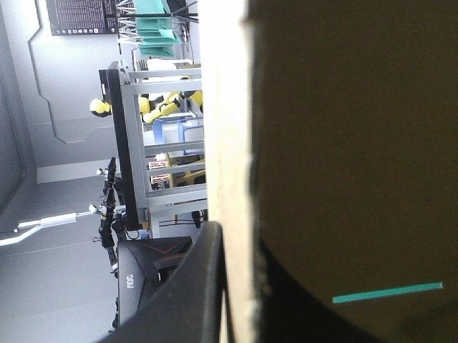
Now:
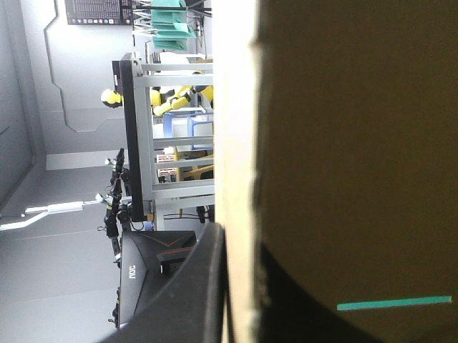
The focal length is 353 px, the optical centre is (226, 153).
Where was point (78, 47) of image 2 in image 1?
[64, 58]
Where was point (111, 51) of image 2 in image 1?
[97, 60]
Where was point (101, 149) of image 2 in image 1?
[92, 159]
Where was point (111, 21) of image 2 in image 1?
[96, 31]
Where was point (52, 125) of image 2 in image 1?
[41, 137]
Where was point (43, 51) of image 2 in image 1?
[28, 63]
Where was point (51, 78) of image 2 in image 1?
[37, 90]
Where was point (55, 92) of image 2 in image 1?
[42, 104]
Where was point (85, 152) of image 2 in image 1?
[76, 163]
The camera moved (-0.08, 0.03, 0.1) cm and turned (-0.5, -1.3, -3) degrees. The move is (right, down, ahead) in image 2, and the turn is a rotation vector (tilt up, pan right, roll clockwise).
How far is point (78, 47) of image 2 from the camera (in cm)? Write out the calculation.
Same point in image 1: (64, 58)
Lens distortion: small
With the camera's turn undone = (64, 58) rotated by (0.5, 1.3, 3) degrees = (78, 48)
Shift in y = 48 - 47 = 1 px, too small to triangulate
Depth ≈ 441.0 cm
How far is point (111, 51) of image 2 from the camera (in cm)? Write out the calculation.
Same point in image 1: (97, 60)
Lens distortion: small
With the camera's turn undone = (97, 60) rotated by (0.5, 1.3, 3) degrees = (111, 51)
Shift in x = 111 - 111 = 0 px, too small to triangulate
Depth ≈ 451.8 cm
